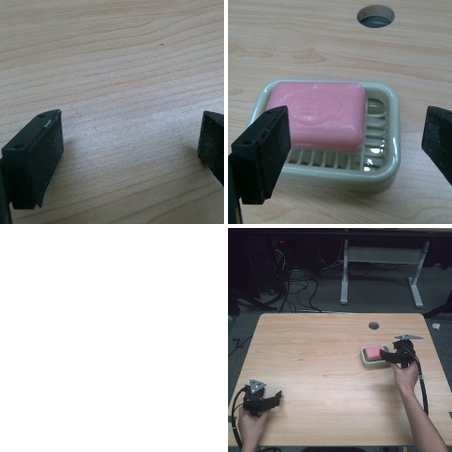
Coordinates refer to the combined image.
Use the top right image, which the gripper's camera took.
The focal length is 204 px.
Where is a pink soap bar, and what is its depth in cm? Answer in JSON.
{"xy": [315, 115], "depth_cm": 15.0}
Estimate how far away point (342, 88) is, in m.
0.159
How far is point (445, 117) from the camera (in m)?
0.085
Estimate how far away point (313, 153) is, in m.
0.152
